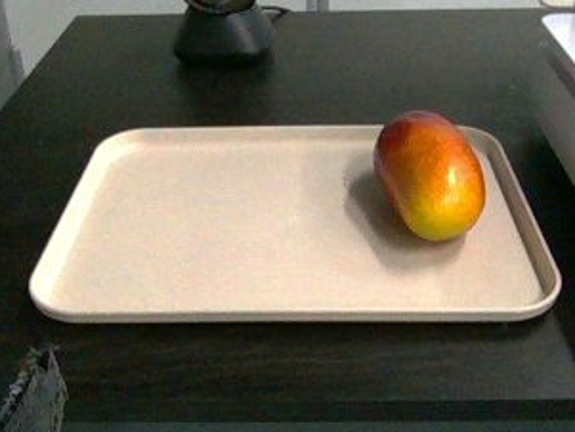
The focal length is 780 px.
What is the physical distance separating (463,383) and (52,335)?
22.0cm

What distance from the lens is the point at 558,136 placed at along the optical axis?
1.718 feet

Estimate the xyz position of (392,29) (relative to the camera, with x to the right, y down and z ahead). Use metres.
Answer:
(0.112, -0.199, 0.806)

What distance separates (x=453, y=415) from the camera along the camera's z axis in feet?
1.239

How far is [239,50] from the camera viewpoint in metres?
0.728

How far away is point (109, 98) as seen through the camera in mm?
679

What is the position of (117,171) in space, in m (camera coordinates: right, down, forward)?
(-0.125, -0.034, 0.567)

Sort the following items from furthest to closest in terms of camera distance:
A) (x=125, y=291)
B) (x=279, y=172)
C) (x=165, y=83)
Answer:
1. (x=165, y=83)
2. (x=279, y=172)
3. (x=125, y=291)

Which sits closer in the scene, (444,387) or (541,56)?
(444,387)

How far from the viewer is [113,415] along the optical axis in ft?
1.247

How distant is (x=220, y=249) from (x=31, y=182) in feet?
0.569

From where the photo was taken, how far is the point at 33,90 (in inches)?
27.58

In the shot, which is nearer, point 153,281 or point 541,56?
point 153,281

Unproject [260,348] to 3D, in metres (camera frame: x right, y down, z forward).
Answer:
(-0.014, 0.070, 0.409)

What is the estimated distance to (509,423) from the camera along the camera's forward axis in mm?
380

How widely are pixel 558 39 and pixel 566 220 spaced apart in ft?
0.433

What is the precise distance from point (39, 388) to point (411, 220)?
377mm

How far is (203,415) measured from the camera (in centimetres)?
37.7

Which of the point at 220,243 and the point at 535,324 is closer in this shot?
the point at 535,324

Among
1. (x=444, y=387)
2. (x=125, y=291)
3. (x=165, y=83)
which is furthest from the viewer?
(x=165, y=83)

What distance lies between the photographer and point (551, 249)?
46.5cm

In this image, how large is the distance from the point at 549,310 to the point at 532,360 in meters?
0.040

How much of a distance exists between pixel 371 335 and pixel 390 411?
0.155ft
